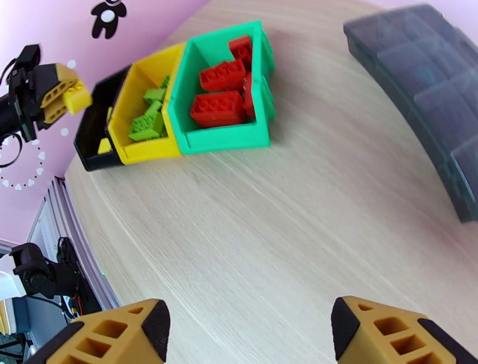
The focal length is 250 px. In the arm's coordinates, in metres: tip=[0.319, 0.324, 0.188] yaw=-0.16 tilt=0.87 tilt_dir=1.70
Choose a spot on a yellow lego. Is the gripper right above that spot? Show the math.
Yellow lego: at (80, 98)
Where the gripper would land: (304, 288)
Offset right in the image ≈ -0.232 m
Offset up in the image ≈ 0.209 m
Image right, in the arm's axes = (cos(yaw), sin(yaw)) = (cos(-0.16), sin(-0.16)) = (0.987, -0.159)
Image up, in the arm's axes = (-sin(yaw), cos(yaw)) = (0.159, 0.987)
Move = offset right · image right + offset up · image up = -0.232 · (0.987, -0.159) + 0.209 · (0.159, 0.987) = (-0.196, 0.243) m
Goal = tip + move = (0.319, 0.324) + (-0.196, 0.243) = (0.123, 0.567) m
Distance to move = √((-0.196)² + 0.243²) = 0.312 m
Lined up (within 0.02 m)? 0.312 ≥ 0.02, so no
